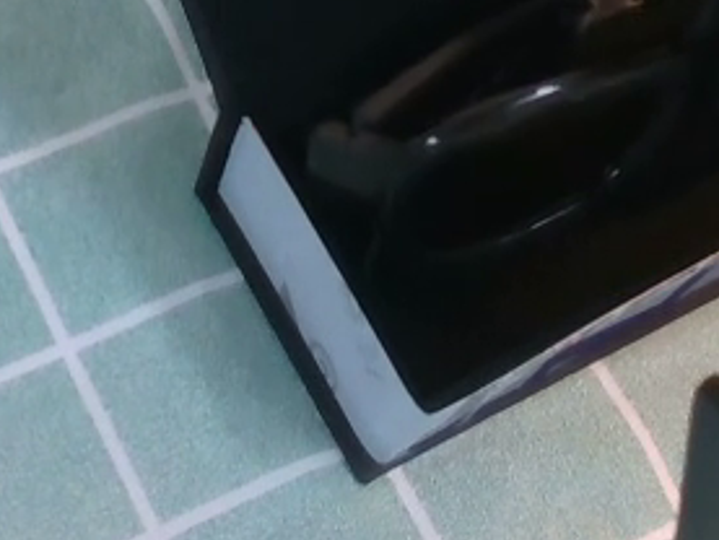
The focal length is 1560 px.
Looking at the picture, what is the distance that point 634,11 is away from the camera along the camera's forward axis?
0.961 feet

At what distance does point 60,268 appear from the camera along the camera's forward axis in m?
0.300

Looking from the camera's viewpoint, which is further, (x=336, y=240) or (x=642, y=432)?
(x=642, y=432)

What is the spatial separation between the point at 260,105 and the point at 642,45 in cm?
7.4

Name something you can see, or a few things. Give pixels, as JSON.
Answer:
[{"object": "black glasses", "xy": [504, 144]}]

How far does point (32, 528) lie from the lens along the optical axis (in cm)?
28.1

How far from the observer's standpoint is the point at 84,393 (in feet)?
0.959

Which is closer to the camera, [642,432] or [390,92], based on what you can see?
[390,92]

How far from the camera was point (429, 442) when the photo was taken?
293 mm

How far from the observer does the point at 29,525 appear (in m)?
0.281

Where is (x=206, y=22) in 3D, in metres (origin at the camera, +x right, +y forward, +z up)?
(-0.026, 0.268, 0.043)

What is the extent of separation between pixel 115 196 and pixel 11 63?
0.118ft

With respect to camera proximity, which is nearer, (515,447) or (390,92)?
(390,92)

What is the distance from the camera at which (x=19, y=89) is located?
311 millimetres

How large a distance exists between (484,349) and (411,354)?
0.043ft

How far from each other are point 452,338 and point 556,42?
0.059 m

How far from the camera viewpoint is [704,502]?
11.0 cm

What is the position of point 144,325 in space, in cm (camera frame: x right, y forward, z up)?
(-4.1, 29.9, -1.1)
